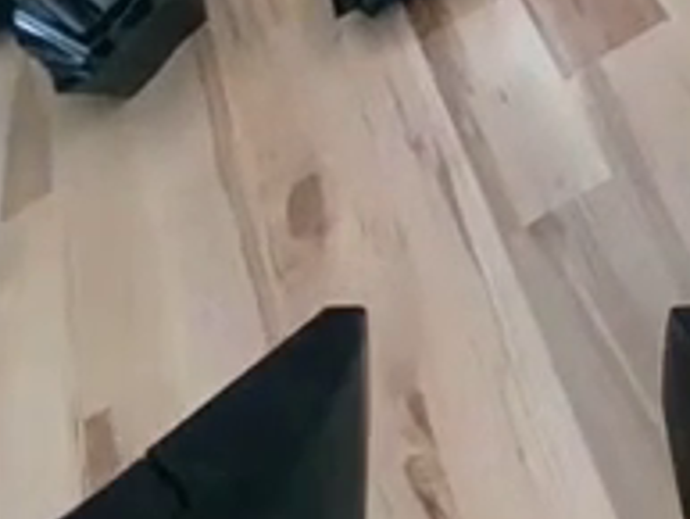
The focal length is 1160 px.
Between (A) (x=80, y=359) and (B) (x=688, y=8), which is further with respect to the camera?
(A) (x=80, y=359)

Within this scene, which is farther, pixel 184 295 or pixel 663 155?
pixel 184 295

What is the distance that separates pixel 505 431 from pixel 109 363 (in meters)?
0.176

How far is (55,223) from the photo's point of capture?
1.732 feet

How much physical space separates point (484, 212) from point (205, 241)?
4.86 inches

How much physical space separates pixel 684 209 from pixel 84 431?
9.47 inches

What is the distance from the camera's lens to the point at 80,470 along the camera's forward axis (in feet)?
1.471

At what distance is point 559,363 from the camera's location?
36.6cm

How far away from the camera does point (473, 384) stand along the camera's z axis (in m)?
0.377

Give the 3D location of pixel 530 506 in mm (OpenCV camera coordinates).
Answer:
(56, 73, 349)

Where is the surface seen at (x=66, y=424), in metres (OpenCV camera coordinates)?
(-0.107, 0.062, 0.464)

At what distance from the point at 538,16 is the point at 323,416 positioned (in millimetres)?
379

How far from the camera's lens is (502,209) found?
40.5 cm

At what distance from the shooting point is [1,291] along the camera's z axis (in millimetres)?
525

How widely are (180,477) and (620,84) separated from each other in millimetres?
355

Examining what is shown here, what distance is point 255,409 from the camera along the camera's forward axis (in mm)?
84

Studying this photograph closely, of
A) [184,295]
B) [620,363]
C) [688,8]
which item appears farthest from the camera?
[184,295]

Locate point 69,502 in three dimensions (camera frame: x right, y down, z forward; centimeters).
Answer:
(-10.0, 8.8, 44.4)

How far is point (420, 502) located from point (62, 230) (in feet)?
0.761

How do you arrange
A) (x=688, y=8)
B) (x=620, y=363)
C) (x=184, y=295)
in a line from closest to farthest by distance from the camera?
1. (x=620, y=363)
2. (x=688, y=8)
3. (x=184, y=295)

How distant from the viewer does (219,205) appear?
0.479 meters

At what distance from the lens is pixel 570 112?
1.341 feet
